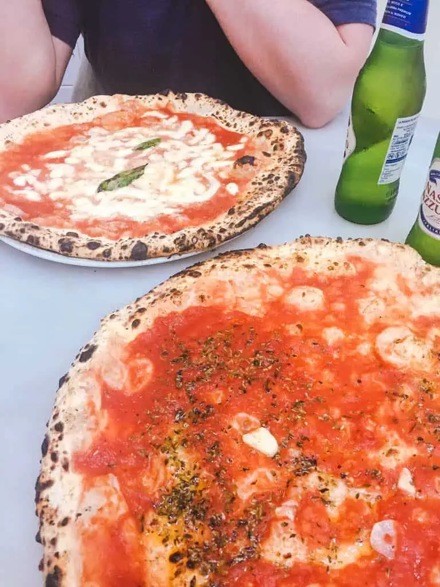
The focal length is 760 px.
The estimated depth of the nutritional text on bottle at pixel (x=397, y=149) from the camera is 64.4 centimeters.
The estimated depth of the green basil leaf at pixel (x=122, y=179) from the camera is 72.4 centimeters.
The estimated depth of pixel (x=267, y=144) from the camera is 76.2 centimeters.
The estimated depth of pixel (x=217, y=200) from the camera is 70.1 centimeters.
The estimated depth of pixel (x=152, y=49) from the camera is 91.0 centimeters.
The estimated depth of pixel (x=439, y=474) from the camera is 50.4 centimeters.
